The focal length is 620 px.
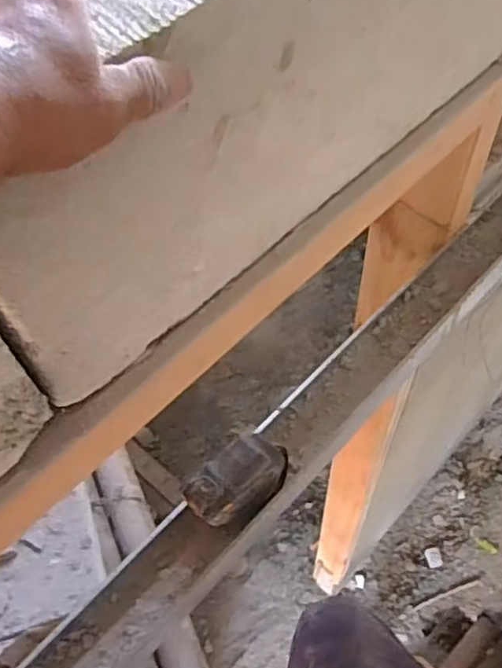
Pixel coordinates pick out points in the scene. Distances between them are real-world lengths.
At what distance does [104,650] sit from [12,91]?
497 millimetres

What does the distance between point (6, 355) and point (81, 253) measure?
0.220 feet

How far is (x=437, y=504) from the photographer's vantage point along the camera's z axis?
244.1 centimetres

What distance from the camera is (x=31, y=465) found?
0.389 m

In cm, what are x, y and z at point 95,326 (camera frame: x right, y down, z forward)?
(-9.2, -0.3, 37.3)

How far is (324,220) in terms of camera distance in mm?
497

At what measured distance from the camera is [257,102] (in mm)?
373

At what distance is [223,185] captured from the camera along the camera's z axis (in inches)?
15.49

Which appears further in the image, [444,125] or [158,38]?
[444,125]

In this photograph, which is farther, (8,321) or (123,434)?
(123,434)

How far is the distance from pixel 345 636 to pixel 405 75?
52.2 cm

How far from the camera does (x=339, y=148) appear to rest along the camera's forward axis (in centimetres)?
47.4

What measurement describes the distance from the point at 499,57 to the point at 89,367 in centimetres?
47.3

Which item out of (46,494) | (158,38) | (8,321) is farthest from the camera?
(46,494)

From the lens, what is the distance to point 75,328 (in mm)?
360

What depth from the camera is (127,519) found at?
838 millimetres

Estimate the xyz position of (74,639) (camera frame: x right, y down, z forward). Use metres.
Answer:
(-0.162, 0.281, 0.551)

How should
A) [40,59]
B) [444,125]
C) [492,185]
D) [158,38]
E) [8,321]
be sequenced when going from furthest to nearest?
1. [492,185]
2. [444,125]
3. [8,321]
4. [158,38]
5. [40,59]

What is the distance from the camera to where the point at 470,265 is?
2.491ft

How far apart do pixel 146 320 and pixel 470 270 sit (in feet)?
1.592

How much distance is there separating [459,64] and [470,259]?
0.894ft

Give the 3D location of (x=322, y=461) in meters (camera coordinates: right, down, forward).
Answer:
(0.073, 0.130, 0.610)

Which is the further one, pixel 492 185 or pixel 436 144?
pixel 492 185
